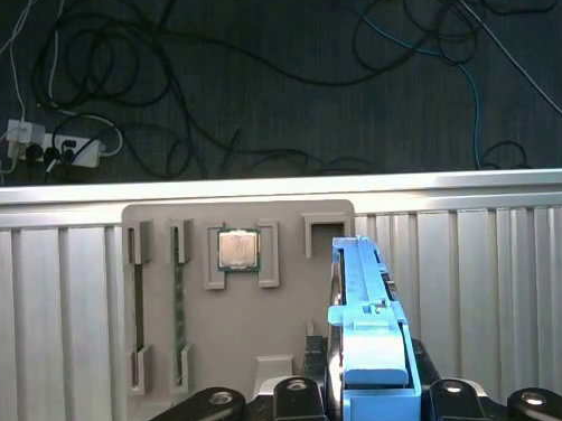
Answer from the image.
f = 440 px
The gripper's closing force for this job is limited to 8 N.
Operator: What distance is there between the white power strip at column 87, row 153 and the ribbed pale metal table at column 520, row 283? I need it in inches. No need to be exact.
Robot: 44 inches
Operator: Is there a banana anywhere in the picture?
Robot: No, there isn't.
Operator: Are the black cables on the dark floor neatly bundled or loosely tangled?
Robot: Loosely tangled
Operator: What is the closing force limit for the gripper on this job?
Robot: The gripper's closing force is limited to 8 N.
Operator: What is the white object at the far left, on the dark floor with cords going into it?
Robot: A power strip
